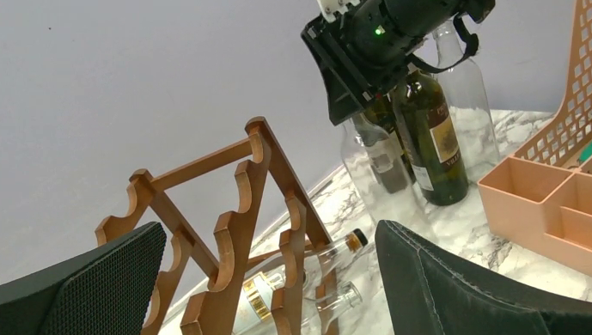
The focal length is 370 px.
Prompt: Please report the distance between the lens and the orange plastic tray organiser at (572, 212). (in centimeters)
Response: Roughly 41.5 centimeters.

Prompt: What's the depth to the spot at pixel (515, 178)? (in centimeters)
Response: That's 50.0 centimeters.

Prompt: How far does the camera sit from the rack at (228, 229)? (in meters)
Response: 0.319 meters, roughly.

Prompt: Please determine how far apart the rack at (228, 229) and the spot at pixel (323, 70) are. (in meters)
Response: I'd say 0.188 meters.

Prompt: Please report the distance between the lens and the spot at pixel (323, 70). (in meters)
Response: 0.385 meters, roughly.

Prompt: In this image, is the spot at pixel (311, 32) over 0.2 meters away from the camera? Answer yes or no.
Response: yes

